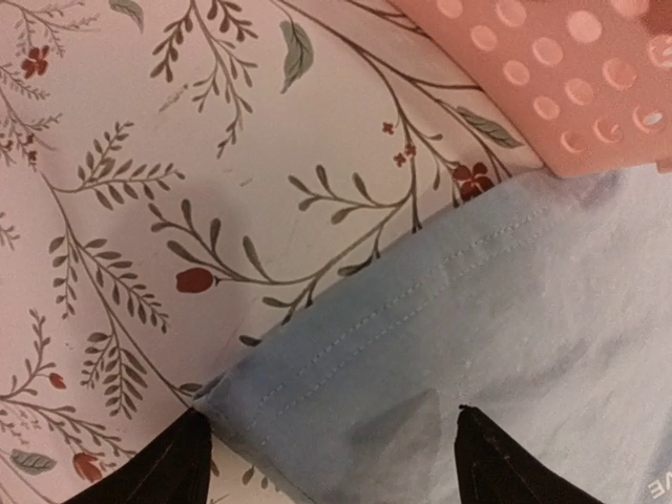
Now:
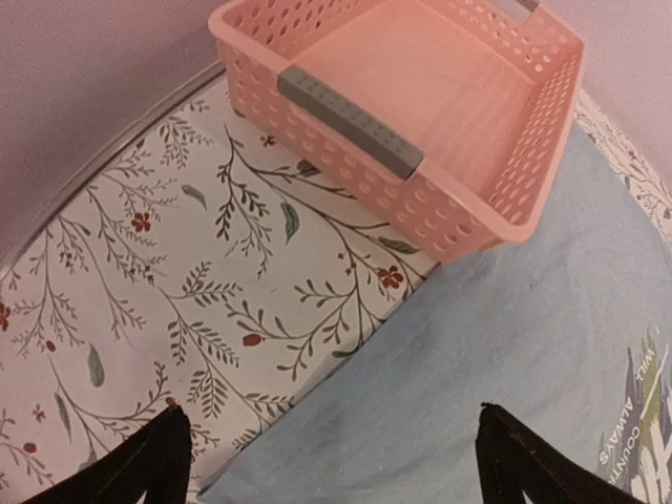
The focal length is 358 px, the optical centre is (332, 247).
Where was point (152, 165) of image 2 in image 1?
out of view
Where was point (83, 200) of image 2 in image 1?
out of view
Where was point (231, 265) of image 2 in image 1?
[169, 128]
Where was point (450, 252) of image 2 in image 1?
[587, 158]
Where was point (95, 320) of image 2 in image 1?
out of view
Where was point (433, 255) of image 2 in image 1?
[547, 158]
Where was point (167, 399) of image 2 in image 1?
[51, 376]
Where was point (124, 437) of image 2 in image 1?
[4, 428]
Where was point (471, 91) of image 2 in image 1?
out of view
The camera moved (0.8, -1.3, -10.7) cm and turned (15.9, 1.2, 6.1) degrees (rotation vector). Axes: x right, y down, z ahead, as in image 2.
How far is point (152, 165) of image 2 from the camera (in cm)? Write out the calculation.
Match in image 1: out of view, so can't triangulate
Depth by eye: about 21.5 cm
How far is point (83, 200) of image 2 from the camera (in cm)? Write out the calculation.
Match in image 1: out of view, so can't triangulate
Depth by eye: about 19.8 cm
